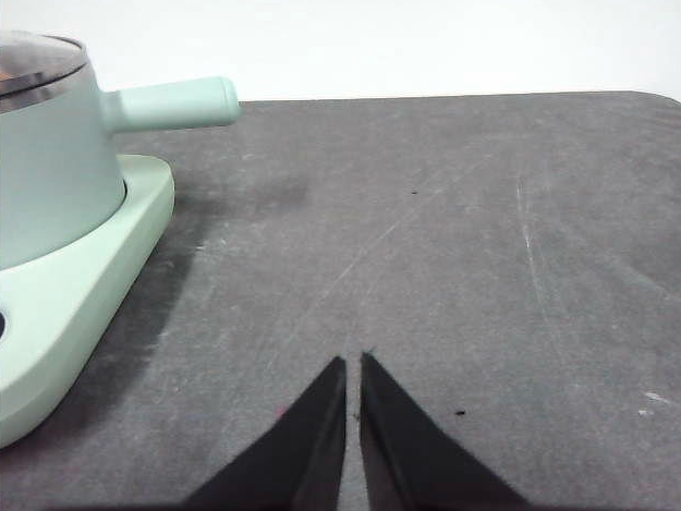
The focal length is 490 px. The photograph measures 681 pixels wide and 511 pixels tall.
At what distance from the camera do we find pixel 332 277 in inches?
13.68

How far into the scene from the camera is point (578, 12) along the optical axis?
628mm

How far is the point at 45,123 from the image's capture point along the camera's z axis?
0.26 m

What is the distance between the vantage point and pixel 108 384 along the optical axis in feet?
0.89

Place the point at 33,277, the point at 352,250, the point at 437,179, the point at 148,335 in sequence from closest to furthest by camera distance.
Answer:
the point at 33,277 → the point at 148,335 → the point at 352,250 → the point at 437,179

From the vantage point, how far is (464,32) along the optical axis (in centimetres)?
64.3

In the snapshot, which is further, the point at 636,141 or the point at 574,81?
the point at 574,81

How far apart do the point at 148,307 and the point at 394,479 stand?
28.1 centimetres

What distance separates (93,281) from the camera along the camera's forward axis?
260mm

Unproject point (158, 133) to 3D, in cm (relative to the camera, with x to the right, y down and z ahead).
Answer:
(-21.5, -14.5, 58.9)

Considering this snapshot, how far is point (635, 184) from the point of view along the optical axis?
0.46m

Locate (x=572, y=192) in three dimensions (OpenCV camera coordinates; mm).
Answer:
(211, -58, 445)

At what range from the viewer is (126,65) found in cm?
67.1

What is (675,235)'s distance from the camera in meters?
0.38

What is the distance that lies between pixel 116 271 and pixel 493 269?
246mm

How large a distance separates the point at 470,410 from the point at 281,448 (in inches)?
7.59

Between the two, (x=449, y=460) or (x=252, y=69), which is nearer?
(x=449, y=460)

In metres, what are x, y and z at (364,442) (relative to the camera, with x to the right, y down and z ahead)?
(0.005, 0.042, 0.111)

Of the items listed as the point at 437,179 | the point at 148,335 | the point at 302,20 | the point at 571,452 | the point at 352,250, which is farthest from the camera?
the point at 302,20

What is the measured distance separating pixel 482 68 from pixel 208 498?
69.9 centimetres

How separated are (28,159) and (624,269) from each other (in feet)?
1.24

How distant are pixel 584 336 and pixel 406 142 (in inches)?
12.82

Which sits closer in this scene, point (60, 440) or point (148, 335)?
point (60, 440)
